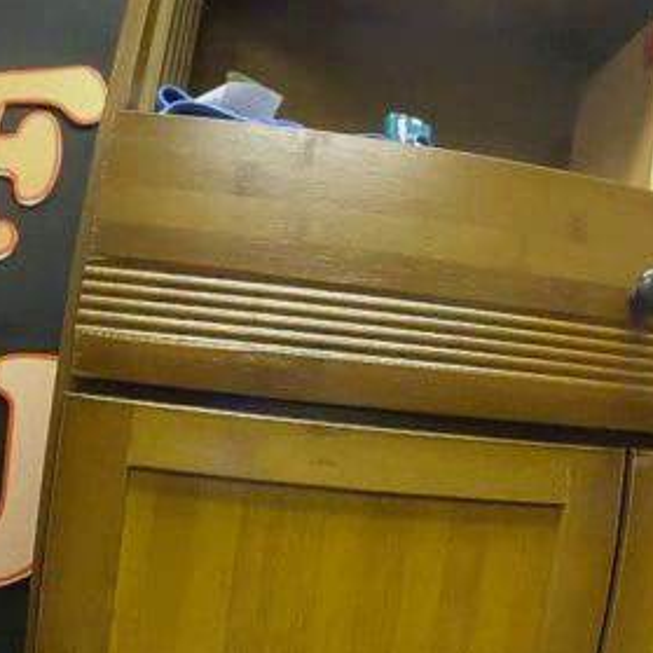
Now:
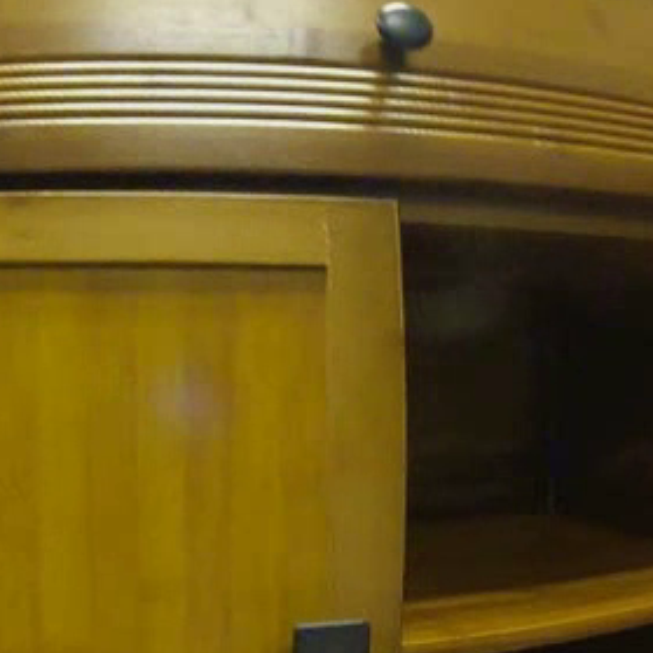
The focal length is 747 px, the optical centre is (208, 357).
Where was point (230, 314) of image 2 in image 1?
[483, 541]
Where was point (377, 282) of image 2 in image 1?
[601, 518]
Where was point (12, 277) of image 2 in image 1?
[311, 499]
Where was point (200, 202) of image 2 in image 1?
[476, 445]
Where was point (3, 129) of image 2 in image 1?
[309, 359]
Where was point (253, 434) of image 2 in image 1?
[481, 636]
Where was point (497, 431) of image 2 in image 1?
hidden
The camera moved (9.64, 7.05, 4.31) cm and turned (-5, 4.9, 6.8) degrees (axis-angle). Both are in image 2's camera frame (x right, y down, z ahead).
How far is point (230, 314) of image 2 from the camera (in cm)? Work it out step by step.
Match in image 1: (483, 541)
Lens distortion: too large to triangulate
Depth by eye ≈ 28.3 cm
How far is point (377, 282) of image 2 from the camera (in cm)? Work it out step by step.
Match in image 1: (601, 518)
Lens distortion: too large to triangulate
Depth by eye ≈ 29.1 cm
